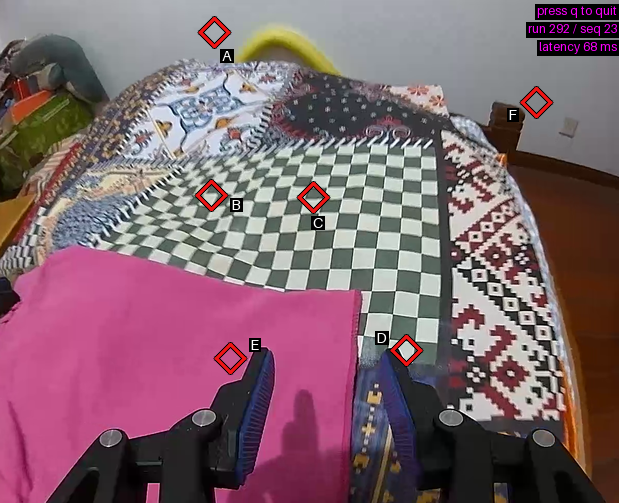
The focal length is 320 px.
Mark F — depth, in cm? 97.2 cm.
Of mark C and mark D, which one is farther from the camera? Mark C.
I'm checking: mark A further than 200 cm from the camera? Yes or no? No.
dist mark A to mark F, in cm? 132.5 cm.
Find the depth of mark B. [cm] 28.7 cm.
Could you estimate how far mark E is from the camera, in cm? 16.7 cm.
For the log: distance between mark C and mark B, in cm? 10.2 cm.
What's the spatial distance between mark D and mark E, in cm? 9.8 cm.
